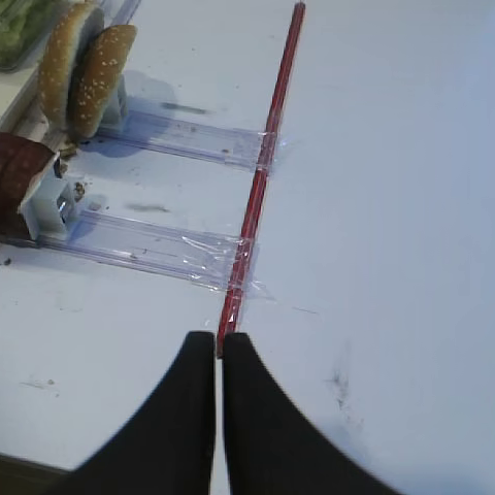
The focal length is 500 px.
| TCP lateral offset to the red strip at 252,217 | 2.5 centimeters to the right |
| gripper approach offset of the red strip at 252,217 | 24.0 centimeters |
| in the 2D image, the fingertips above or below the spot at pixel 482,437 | above |
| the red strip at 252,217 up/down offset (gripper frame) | 4.8 centimeters down |
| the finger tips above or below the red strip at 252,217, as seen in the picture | below |
